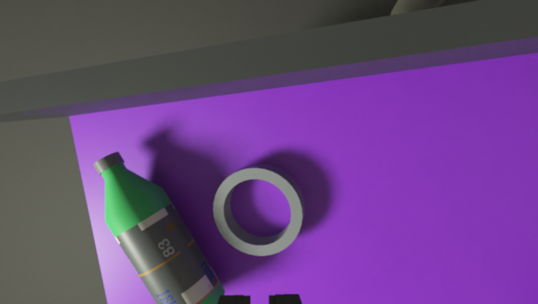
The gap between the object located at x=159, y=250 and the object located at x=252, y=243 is 1.3 inches.
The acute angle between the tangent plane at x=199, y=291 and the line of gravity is 37°.
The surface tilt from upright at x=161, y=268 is 71°.
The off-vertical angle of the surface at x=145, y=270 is 81°.
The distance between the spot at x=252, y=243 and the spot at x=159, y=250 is 3.9 inches.
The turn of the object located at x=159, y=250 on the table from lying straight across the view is 58°.
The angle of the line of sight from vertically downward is 15°.
